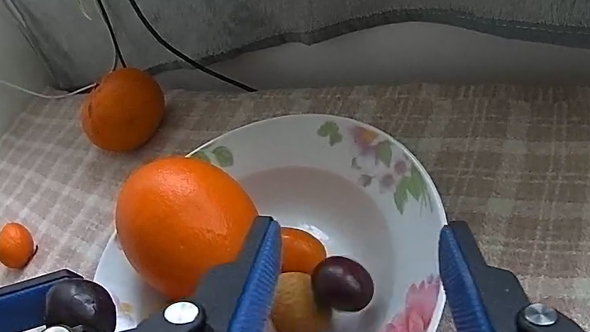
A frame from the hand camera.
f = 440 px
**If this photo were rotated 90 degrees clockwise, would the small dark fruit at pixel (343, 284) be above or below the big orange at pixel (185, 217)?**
Below.

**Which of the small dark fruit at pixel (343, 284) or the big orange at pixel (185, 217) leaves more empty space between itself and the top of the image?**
The small dark fruit.

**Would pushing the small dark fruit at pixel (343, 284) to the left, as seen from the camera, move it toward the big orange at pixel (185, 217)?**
Yes.

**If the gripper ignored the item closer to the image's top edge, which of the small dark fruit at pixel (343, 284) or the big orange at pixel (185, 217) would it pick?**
The small dark fruit.

